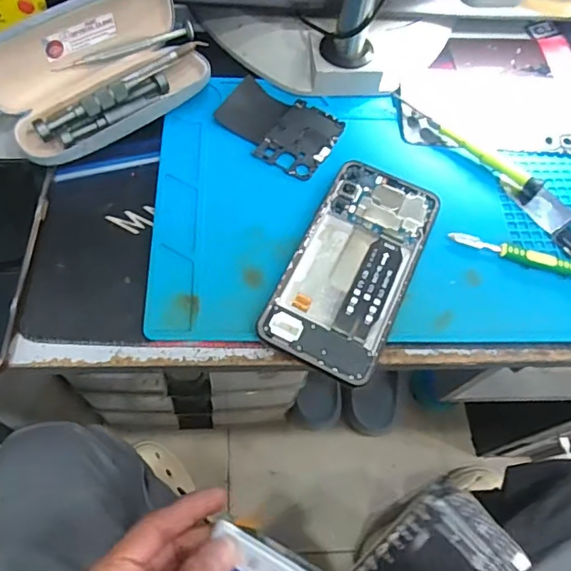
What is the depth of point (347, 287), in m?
0.348
